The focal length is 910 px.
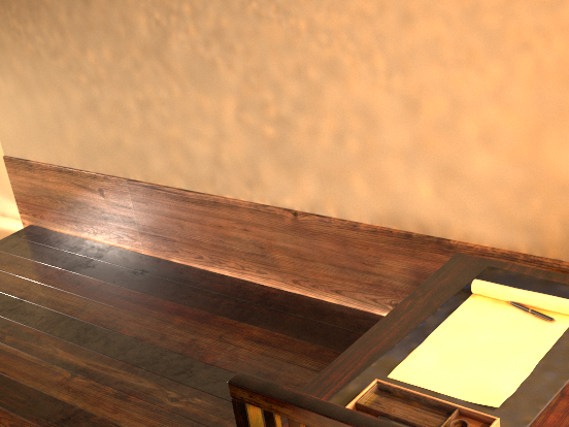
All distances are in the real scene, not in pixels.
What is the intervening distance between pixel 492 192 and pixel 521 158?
142mm

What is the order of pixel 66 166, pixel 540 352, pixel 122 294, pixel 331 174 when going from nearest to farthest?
pixel 540 352, pixel 331 174, pixel 122 294, pixel 66 166

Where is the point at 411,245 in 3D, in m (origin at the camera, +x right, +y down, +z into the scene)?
(0.38, 0.10, 2.74)

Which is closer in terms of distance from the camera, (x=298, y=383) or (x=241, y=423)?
(x=241, y=423)

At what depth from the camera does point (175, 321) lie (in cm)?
308

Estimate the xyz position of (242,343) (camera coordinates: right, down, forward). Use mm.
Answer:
(-132, 414, 2892)

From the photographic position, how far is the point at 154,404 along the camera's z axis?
8.71 feet

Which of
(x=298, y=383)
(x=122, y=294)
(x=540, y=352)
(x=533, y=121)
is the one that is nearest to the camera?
(x=540, y=352)

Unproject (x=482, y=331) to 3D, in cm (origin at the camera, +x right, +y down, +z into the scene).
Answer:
(47, 28, 214)

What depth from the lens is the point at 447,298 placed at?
2.31 meters

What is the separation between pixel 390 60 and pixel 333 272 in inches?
30.8

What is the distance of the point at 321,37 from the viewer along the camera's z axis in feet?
8.69

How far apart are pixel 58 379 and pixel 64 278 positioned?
714 mm

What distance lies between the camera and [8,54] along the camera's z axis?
3661 millimetres

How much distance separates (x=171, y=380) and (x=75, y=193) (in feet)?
4.11

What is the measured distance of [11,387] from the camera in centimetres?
285

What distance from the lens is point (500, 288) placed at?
2.24 metres

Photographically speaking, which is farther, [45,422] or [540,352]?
[45,422]

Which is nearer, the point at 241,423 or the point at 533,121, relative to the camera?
the point at 241,423

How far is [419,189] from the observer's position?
104 inches

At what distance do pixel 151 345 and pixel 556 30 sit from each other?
1587 mm

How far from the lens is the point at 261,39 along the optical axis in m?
2.80

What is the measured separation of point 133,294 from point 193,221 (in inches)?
13.5
